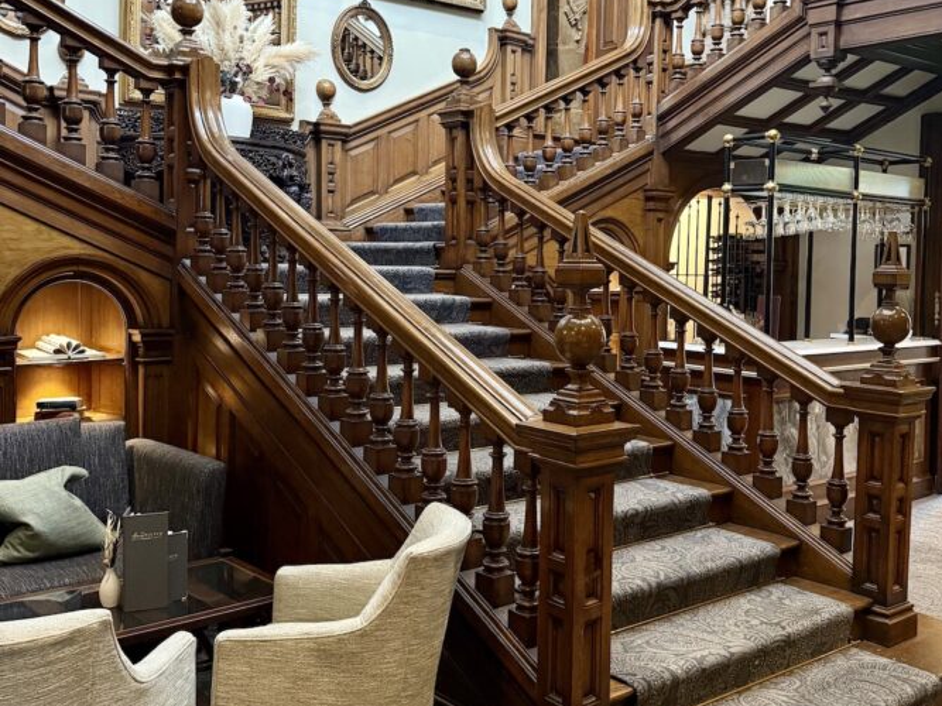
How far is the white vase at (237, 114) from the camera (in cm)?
534.0
